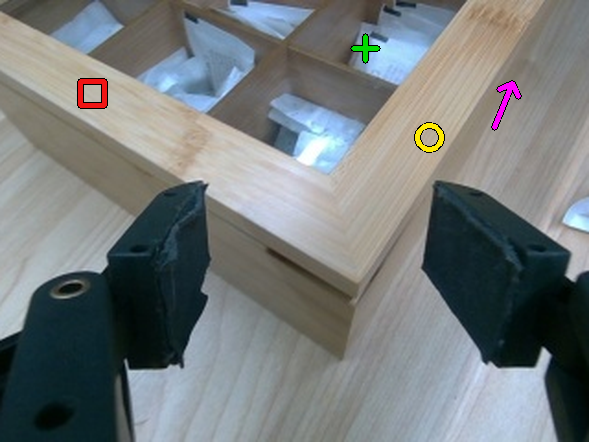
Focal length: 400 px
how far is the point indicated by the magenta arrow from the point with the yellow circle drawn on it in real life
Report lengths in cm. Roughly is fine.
Estimated: 18 cm.

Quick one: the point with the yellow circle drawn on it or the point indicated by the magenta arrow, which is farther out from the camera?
That's the point indicated by the magenta arrow.

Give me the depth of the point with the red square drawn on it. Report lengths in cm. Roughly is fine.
Its depth is about 14 cm.

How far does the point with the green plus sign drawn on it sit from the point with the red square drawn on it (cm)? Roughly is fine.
It comes to 13 cm.

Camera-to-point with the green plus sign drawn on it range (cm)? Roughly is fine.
20 cm, roughly.

